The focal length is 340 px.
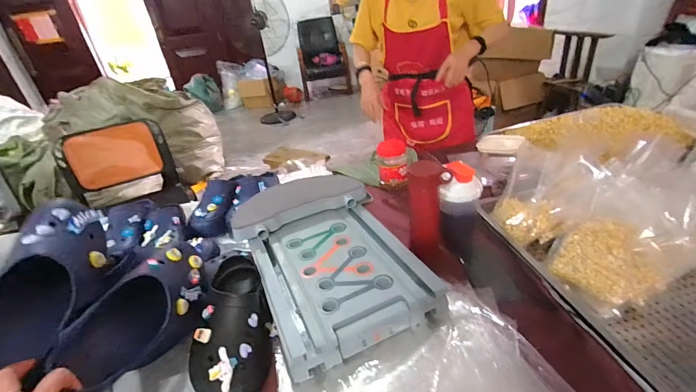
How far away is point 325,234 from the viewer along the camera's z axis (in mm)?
821

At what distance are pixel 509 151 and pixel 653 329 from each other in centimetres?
45.9

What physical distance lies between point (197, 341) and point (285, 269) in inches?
8.47

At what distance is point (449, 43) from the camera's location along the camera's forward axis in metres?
1.22

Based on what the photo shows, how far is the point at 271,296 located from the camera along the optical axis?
0.66m

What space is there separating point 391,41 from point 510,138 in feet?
1.88

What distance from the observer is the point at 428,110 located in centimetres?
140.5

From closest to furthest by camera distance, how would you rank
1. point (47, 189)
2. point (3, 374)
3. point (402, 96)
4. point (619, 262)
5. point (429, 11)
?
point (3, 374) → point (619, 262) → point (429, 11) → point (402, 96) → point (47, 189)

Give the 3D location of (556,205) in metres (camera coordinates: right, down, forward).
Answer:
(0.505, 0.022, 0.834)

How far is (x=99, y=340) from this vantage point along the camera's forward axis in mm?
491

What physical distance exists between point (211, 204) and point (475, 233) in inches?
28.90

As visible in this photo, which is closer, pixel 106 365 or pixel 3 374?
pixel 3 374

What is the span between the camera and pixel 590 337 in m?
0.57

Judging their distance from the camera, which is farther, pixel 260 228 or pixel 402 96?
pixel 402 96

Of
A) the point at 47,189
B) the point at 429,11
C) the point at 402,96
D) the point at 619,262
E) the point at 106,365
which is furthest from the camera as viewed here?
the point at 47,189

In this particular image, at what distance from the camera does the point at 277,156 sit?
1938mm

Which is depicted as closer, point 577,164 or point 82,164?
point 577,164

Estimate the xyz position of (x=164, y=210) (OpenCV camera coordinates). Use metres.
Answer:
(-0.539, 0.043, 1.013)

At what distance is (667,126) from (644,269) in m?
0.82

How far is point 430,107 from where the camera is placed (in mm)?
1399

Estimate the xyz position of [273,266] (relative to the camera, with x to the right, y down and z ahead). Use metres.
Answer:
(-0.162, 0.152, 0.745)

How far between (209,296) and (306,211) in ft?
1.10

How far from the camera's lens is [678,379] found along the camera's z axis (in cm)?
50.7
